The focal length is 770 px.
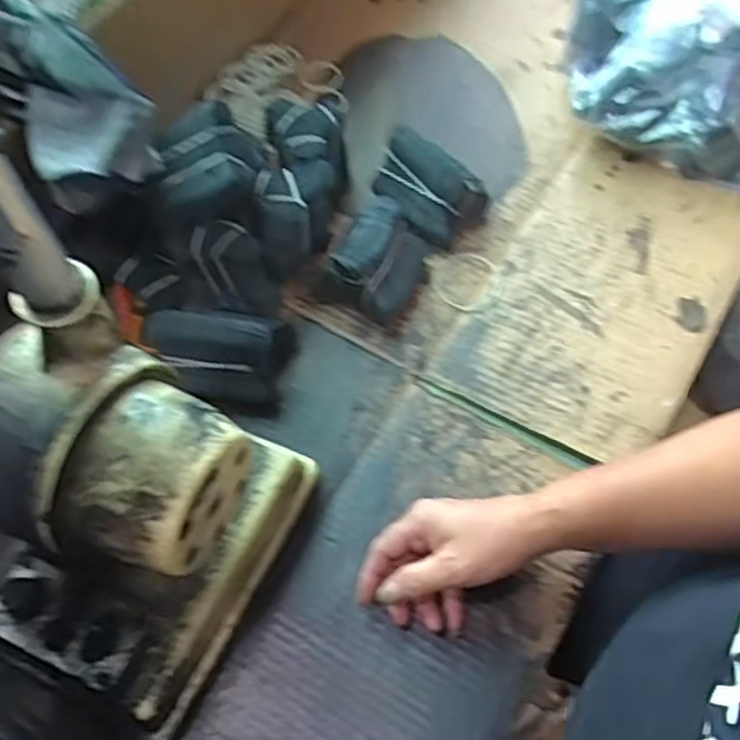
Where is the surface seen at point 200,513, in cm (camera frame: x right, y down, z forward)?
(-9.3, 7.9, 42.3)

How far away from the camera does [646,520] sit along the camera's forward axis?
482mm

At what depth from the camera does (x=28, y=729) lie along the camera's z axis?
1.704ft

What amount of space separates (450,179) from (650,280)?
19.6 cm

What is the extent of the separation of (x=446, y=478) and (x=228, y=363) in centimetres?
19.6

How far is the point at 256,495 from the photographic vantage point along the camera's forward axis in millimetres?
539

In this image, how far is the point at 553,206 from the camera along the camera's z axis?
72.4cm

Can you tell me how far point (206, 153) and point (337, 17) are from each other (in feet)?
1.236

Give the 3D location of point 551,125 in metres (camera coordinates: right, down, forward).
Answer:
(0.180, -0.242, 0.767)

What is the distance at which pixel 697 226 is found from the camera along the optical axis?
27.33 inches

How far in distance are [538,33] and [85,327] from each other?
0.648m

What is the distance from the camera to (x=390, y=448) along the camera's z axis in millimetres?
617

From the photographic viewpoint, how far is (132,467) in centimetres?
40.8

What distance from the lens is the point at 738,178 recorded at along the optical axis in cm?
69.5

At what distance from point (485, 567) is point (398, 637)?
3.63 inches

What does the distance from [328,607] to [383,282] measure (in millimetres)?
266

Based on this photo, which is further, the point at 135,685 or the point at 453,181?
the point at 453,181

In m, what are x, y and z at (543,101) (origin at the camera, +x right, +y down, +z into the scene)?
(0.176, -0.271, 0.782)

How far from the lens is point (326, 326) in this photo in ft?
2.214

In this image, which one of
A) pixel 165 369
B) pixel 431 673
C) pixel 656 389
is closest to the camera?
pixel 165 369

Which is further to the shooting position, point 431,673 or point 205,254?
point 205,254

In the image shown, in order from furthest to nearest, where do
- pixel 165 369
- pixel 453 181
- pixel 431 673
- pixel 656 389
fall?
pixel 453 181, pixel 656 389, pixel 431 673, pixel 165 369

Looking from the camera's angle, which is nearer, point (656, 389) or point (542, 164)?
point (656, 389)
